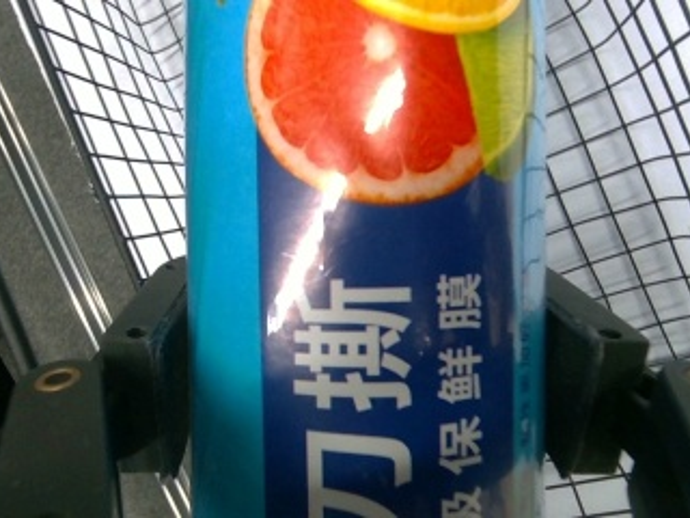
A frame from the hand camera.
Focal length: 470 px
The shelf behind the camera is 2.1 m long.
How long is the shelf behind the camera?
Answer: The shelf behind the camera is 2.1 m long.
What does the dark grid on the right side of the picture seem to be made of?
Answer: It seems to be made of thin metal wire.
What's the distance from my viewpoint to the blue box near (365, 283)?
Answer: 0.053 m.
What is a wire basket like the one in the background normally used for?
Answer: It is normally used for holding or carrying items.
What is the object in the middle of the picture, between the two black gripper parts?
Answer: It is a blue package with Chinese writing and pictures of fruit on it.
